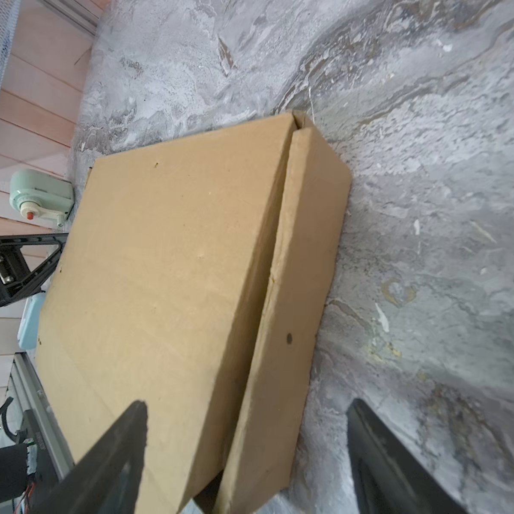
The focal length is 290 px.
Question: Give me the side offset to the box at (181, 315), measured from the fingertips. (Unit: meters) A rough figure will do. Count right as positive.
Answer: -0.03

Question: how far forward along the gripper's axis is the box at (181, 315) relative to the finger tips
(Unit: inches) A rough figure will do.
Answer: 2

